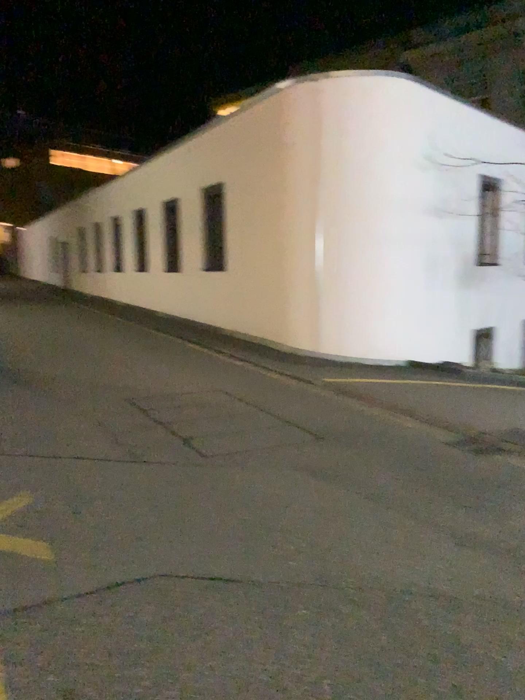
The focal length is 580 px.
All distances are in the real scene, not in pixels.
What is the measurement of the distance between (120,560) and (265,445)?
2.08 m

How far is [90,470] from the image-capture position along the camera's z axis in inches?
167

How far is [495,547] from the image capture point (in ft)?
10.8

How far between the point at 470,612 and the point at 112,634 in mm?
1591

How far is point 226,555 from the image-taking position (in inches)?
122

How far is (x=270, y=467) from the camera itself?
14.5 feet

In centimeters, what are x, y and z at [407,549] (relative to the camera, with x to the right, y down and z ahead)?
(81, 114, 321)

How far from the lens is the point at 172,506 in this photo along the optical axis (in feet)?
12.1

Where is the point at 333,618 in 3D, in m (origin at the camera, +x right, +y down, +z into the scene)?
(0.32, 1.22, 2.59)

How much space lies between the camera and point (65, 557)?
303 cm

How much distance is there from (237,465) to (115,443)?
43.2 inches

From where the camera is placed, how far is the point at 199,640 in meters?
2.41

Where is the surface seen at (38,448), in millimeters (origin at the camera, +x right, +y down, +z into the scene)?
(-1776, 845, 4641)

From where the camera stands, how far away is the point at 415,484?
4.17 m

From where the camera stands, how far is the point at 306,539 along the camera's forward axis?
331 centimetres

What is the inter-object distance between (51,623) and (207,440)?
257 centimetres

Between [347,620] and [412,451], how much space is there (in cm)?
249
